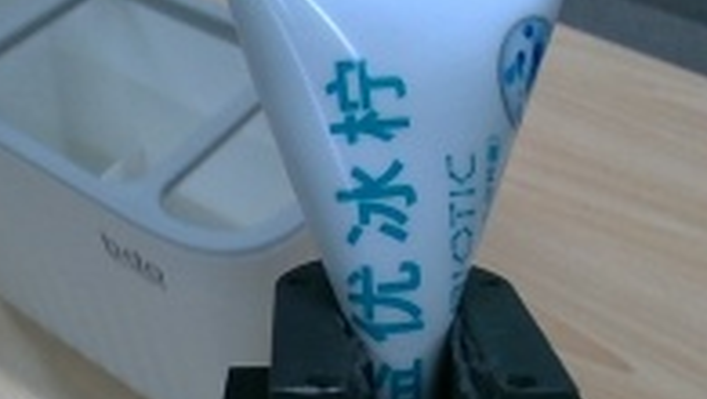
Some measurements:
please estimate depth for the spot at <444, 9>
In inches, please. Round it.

3 in, roughly.

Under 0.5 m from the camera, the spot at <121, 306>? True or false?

True.

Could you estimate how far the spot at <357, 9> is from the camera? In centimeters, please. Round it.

Around 8 cm.

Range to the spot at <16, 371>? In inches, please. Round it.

Estimated at 11 in.

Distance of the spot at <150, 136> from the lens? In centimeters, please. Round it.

26 cm.

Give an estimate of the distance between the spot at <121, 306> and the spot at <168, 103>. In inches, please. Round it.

Straight line: 3 in.

